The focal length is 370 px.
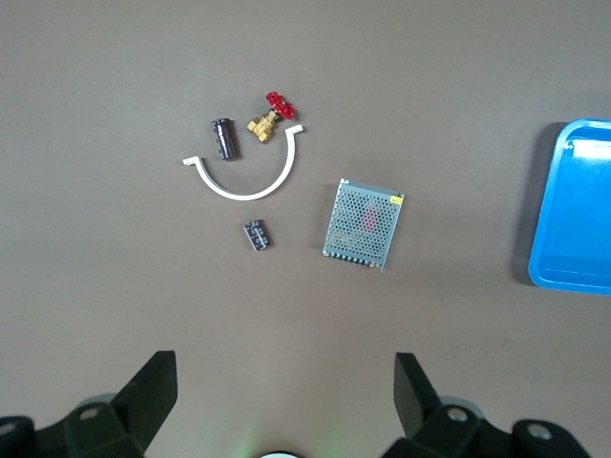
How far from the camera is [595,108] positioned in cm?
56.4

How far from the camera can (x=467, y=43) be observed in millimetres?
556

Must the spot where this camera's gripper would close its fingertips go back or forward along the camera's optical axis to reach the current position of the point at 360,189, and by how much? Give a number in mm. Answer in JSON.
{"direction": "forward", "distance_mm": 407}

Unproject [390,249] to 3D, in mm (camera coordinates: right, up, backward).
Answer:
(138, -28, -622)

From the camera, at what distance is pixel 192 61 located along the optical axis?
0.583 meters

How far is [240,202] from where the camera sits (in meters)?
0.621

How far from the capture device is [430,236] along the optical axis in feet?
2.015

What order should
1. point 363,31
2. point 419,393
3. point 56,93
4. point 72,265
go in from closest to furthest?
point 419,393
point 363,31
point 56,93
point 72,265

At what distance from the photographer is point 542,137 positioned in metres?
0.576

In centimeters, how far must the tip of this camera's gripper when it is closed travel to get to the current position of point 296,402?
58.0

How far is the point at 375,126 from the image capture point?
0.586 meters

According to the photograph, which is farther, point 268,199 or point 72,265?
point 72,265

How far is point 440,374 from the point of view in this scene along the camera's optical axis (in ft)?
2.166

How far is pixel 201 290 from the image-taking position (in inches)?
25.76

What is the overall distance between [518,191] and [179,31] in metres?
0.597

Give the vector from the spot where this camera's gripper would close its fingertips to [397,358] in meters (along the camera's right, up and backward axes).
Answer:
(0.046, 0.013, 0.018)

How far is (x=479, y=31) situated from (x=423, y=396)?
0.604 m

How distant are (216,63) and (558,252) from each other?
63.6cm

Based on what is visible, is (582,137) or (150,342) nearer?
(582,137)

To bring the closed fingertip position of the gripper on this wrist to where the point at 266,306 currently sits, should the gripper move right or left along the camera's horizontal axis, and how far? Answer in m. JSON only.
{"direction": "left", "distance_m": 0.063}

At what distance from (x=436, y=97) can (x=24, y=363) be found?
882 mm

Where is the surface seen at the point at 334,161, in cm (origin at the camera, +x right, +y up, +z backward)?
(4.2, 11.6, -60.0)

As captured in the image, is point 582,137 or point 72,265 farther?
point 72,265

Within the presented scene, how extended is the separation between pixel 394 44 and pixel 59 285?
70.7 cm

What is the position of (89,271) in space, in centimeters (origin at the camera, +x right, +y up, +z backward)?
(-39.3, -6.9, -65.9)

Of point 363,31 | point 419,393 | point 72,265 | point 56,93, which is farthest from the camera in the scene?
point 72,265

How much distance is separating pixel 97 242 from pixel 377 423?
0.604 meters
